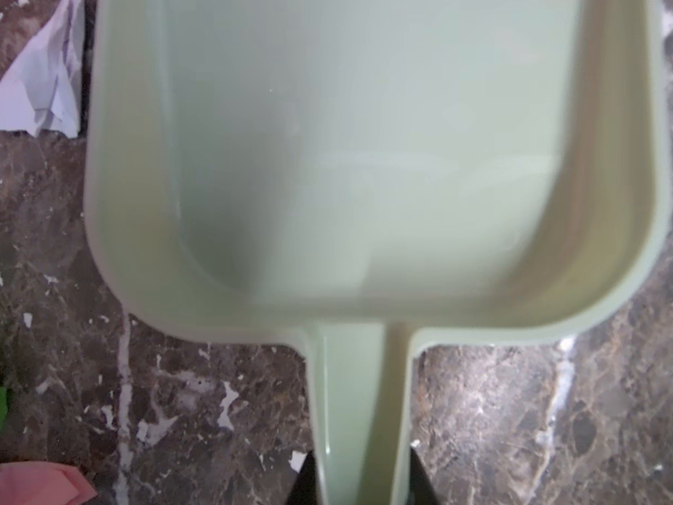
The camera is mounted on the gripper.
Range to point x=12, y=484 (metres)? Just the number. 0.177
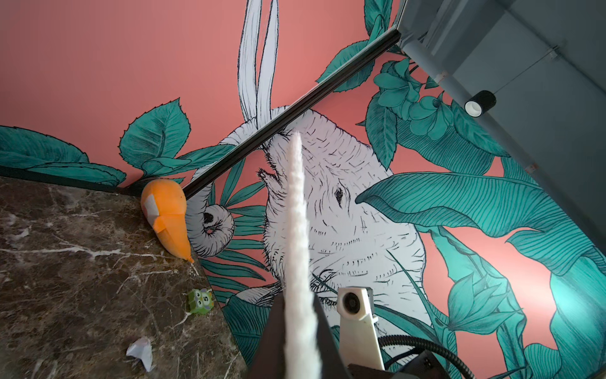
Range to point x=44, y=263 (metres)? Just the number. 0.326
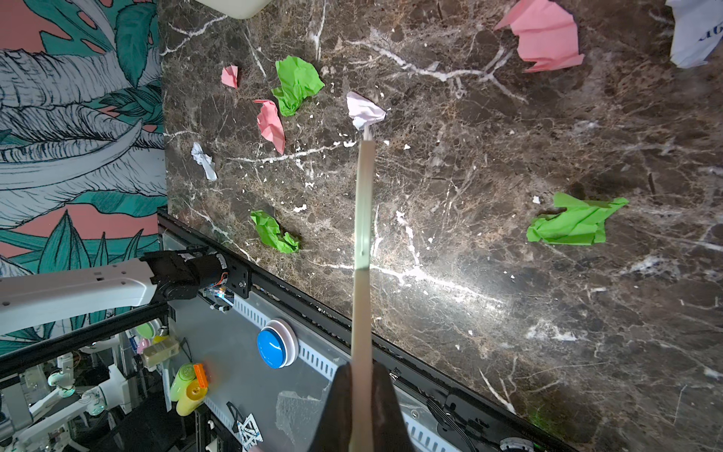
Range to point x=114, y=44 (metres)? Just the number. 0.560
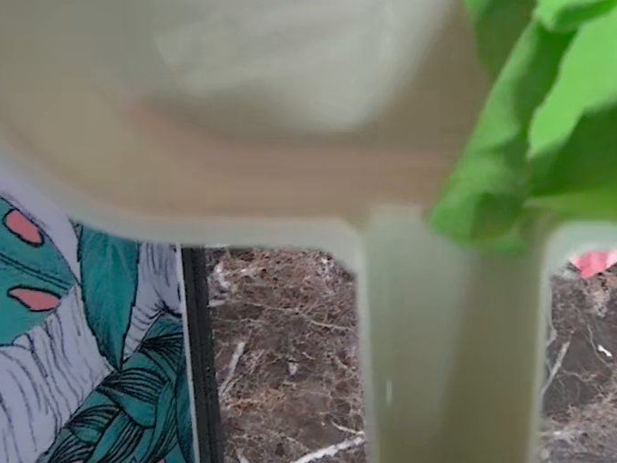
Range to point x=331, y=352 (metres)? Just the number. 0.459
